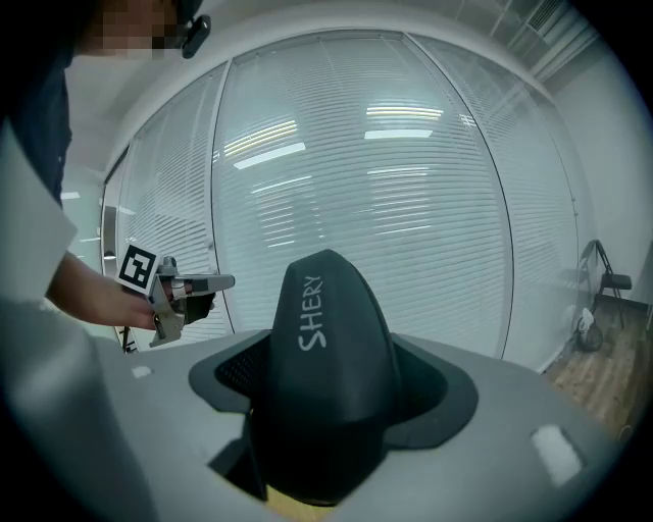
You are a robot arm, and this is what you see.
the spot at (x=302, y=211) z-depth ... 45.6cm
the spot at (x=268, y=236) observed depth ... 47.1cm
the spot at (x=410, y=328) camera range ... 44.1cm
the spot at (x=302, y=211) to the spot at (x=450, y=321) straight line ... 61.0cm
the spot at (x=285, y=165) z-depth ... 45.4cm
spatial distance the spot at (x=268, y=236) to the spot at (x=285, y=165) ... 23.9cm
